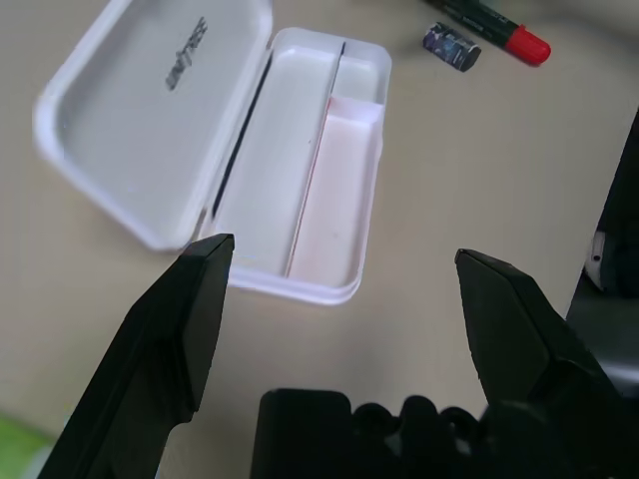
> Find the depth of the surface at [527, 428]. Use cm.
Roughly 6.3 centimeters.
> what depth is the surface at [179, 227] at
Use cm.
Roughly 19.2 centimeters.
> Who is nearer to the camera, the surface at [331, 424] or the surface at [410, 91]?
The surface at [331, 424].
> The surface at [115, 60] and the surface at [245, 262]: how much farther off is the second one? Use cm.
Roughly 5.1 centimeters.
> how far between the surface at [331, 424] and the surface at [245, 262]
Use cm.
Roughly 15.3 centimeters.
